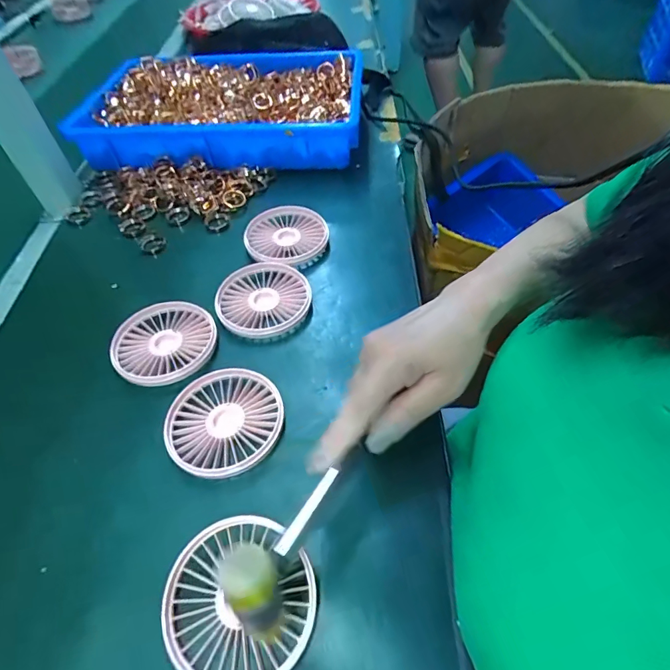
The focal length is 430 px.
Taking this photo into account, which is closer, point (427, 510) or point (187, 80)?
point (427, 510)

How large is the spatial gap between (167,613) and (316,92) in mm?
639

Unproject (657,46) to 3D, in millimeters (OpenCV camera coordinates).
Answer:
(1522, -1359, 2027)

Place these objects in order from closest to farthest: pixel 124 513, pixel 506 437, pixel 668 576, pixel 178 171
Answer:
pixel 668 576 < pixel 506 437 < pixel 124 513 < pixel 178 171

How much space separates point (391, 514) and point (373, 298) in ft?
0.65

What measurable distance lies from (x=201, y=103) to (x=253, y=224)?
253mm

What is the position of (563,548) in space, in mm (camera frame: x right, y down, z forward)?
(102, 95, 191)

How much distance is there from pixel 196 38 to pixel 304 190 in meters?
0.61

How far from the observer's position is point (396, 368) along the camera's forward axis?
0.27 meters

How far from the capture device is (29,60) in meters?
0.78

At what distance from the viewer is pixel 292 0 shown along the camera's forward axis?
0.89 metres

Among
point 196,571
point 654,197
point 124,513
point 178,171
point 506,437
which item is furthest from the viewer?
point 178,171

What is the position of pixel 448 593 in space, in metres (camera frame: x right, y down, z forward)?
(0.070, 0.159, 0.264)

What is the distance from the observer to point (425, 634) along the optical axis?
9.97 inches

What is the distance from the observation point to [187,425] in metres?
0.33

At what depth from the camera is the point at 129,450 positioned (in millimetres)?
327

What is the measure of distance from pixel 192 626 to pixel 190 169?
0.48 meters

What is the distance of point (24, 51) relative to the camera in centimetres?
77.9

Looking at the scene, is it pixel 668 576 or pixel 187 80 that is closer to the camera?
pixel 668 576

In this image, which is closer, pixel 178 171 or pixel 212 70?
pixel 178 171

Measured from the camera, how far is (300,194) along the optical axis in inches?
20.25

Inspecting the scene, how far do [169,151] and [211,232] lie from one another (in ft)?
0.46

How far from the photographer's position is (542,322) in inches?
9.22
